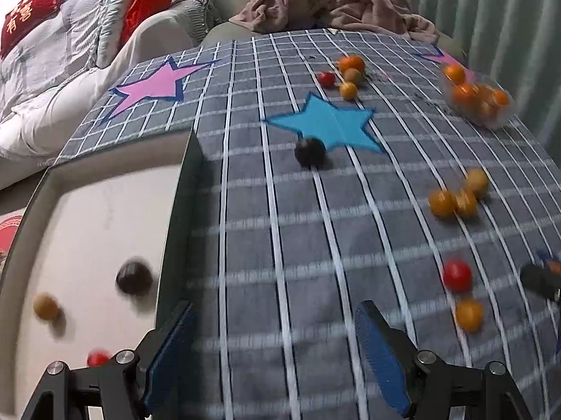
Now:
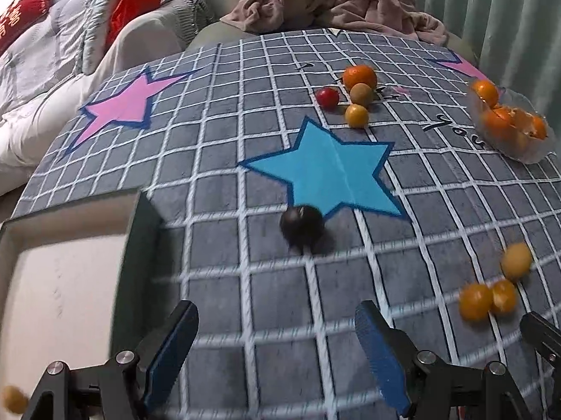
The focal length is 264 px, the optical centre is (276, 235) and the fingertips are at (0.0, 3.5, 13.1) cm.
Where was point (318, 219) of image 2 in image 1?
[321, 147]
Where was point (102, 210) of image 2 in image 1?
[156, 145]
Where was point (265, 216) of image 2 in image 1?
[282, 151]
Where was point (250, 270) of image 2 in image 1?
[273, 181]
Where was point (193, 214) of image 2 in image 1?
[228, 149]
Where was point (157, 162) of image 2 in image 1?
[194, 121]
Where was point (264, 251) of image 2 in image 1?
[283, 170]
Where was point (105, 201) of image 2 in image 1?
[160, 138]
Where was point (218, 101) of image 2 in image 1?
[240, 82]
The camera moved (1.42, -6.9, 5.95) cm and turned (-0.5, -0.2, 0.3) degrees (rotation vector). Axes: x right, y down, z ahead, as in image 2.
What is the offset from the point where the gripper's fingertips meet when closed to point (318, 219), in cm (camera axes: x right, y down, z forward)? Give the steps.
In image 1: (321, 147)
Lens distortion: too large to triangulate
Estimated depth ~ 15.4 cm
Right of the camera = (x - centre x) * depth / focal length = (318 - 276) * 15.4 / 264 = 2.5 cm
Down from the camera = (y - centre y) * depth / focal length = (219 - 235) * 15.4 / 264 = -0.9 cm
Offset = (right, down, depth) - fingertips = (2.5, -0.9, 15.4) - (0.0, 3.5, 13.1) = (2.5, -4.4, 2.3) cm
Would the fingertips close on that exact spot? no
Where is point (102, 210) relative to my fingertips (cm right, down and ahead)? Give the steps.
In image 1: (156, 145)
Lens distortion: too large to triangulate
Estimated depth ~ 16.9 cm
Right of the camera ~ -13.3 cm
Down from the camera ~ -1.9 cm
Offset = (right, down, depth) - fingertips = (-13.3, -1.9, 16.9) - (0.0, 3.5, 13.1) = (-13.3, -5.4, 3.8) cm
Would the fingertips close on that exact spot? no
